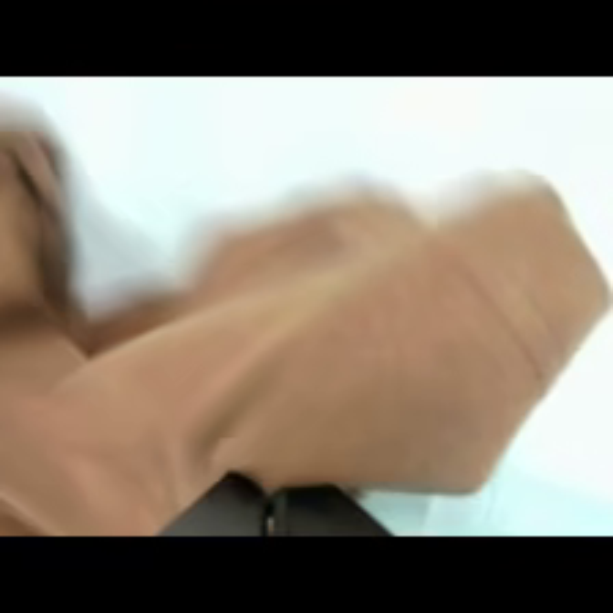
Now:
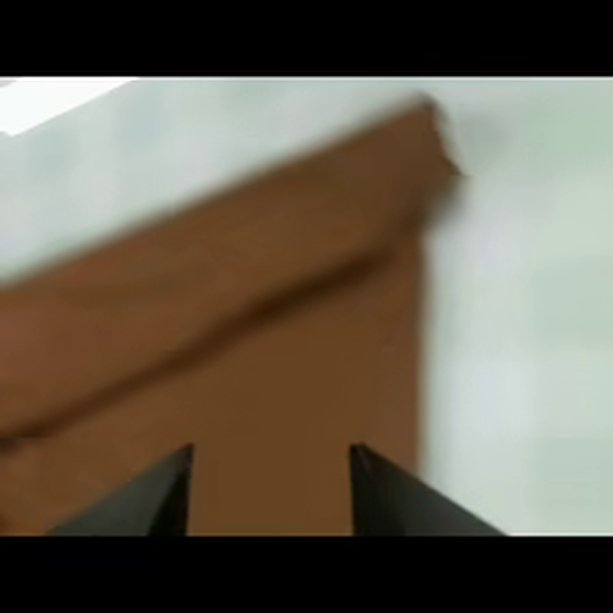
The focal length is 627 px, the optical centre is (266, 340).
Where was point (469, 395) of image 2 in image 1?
out of view
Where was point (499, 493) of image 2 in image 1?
out of view
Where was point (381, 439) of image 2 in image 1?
out of view
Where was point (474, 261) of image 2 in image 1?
out of view
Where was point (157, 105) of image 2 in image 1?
out of view
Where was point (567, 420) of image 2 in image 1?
out of view
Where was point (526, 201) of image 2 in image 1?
out of view
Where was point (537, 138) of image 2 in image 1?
out of view
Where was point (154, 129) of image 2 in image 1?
out of view
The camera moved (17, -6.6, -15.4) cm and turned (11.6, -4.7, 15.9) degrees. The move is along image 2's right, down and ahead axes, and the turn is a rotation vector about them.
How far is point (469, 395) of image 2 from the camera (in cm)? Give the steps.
Match in image 1: out of view, so can't triangulate
Estimated depth ≈ 28.8 cm
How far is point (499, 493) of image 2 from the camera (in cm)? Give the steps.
Match in image 1: out of view, so can't triangulate
Estimated depth ≈ 28.7 cm
